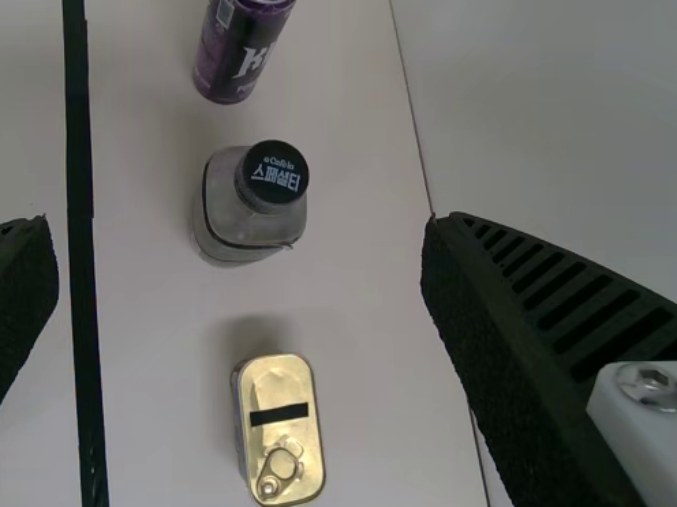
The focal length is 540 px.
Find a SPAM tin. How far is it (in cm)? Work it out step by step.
Position in the image: (280, 434)
Edges: (239, 435), (318, 425)
Size in the image = sqrt((318 - 239)**2 + (435 - 425)**2) = 80 px
Actual size ~ 5.6 cm
Depth = focal length * actual size / size in the image = 540 * 5.6 / 80 = 37.8 cm
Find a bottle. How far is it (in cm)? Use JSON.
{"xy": [228, 226], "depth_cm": 32.4}
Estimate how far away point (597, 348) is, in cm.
6.9
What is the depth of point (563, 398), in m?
0.064
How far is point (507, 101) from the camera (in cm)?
41.5
